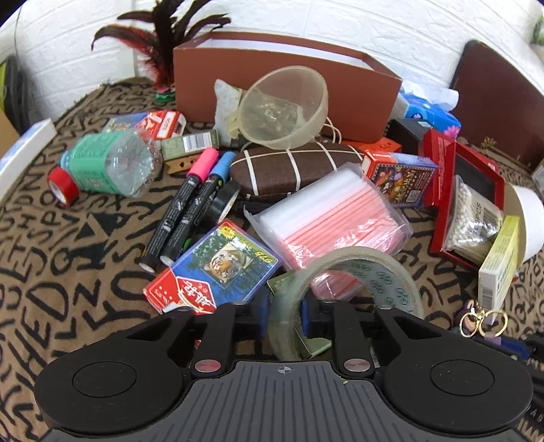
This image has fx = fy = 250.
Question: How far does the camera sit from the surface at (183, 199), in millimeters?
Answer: 203mm

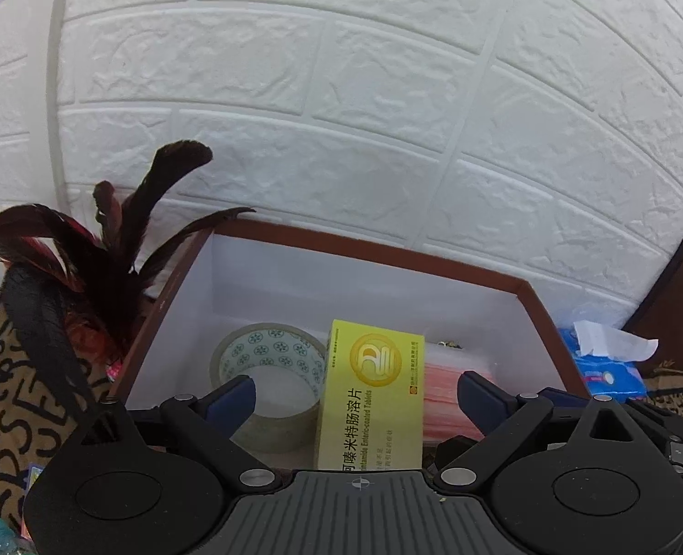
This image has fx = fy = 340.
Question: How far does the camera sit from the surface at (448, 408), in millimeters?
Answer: 227mm

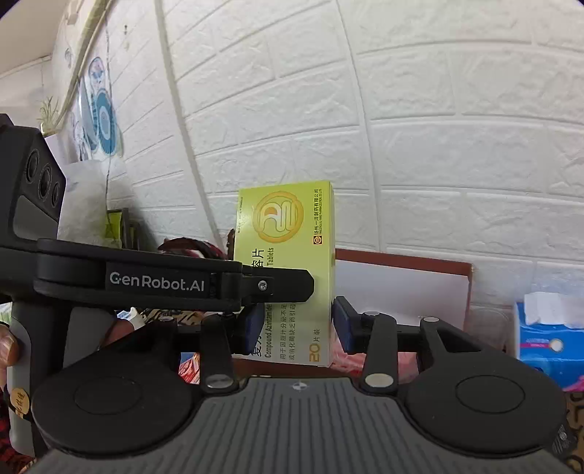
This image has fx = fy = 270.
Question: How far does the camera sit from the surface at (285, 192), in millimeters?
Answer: 156mm

